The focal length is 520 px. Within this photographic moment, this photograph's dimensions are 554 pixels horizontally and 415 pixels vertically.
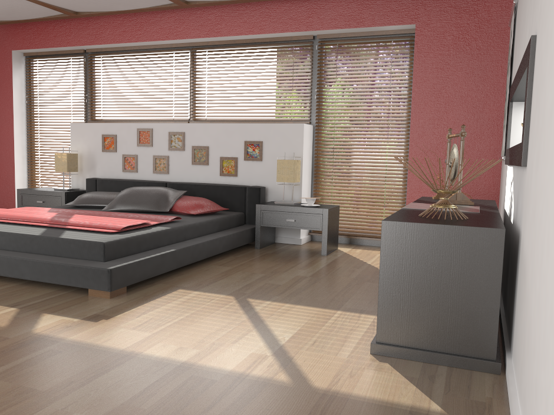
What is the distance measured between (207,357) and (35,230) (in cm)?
204

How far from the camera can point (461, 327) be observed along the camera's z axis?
7.29 feet

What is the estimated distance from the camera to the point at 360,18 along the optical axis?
16.2ft

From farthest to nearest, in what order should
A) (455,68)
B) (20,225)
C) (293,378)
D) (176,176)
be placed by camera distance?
(176,176) > (455,68) > (20,225) > (293,378)

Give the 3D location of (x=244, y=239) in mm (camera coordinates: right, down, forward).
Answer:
(-301, 292, 4798)

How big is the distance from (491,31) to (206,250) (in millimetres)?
3073

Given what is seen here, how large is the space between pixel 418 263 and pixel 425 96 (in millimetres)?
2903

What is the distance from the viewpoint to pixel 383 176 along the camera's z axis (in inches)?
203

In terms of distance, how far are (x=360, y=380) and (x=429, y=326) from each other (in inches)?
16.7

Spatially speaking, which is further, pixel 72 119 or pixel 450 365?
pixel 72 119

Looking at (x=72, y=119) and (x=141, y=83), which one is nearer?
(x=141, y=83)

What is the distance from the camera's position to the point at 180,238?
4.08m

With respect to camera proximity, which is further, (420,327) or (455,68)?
(455,68)

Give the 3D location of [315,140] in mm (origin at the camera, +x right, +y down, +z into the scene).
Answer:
(389, -682, 5361)

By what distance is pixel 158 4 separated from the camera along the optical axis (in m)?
5.30

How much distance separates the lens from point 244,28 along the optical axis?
211 inches

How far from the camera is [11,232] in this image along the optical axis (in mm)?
3537

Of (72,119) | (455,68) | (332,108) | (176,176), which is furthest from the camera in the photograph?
(72,119)

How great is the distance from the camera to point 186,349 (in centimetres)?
234

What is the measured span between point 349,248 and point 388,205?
581mm

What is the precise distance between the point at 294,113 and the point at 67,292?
9.97ft

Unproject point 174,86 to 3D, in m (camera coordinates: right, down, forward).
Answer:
(-1.17, -1.38, 5.99)

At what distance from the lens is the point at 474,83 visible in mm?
4620
